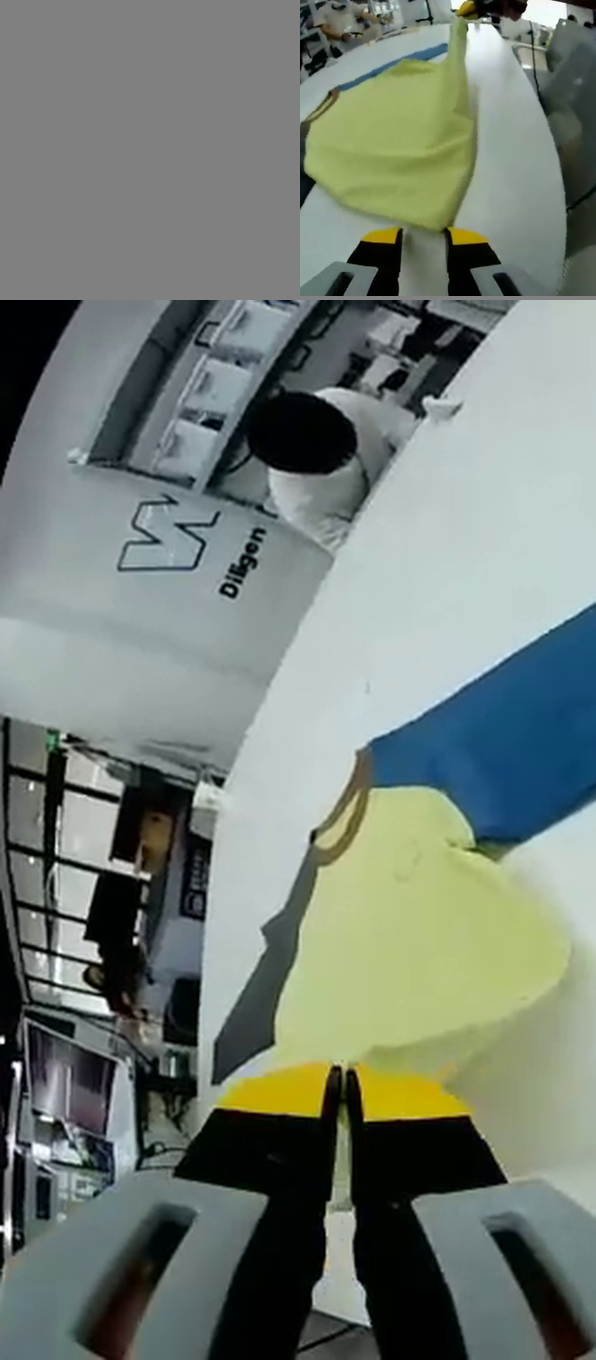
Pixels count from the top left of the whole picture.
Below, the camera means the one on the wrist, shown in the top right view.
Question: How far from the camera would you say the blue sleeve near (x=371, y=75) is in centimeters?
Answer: 38.7 cm

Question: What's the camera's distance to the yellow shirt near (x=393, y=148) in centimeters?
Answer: 18.5 cm

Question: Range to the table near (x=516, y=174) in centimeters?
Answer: 16.2 cm

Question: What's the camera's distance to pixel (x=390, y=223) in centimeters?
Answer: 12.8 cm

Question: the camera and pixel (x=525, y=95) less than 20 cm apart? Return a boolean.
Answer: false

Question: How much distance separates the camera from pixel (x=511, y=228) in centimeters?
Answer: 12.4 cm

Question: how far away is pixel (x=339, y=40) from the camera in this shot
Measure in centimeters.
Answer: 94.5 cm

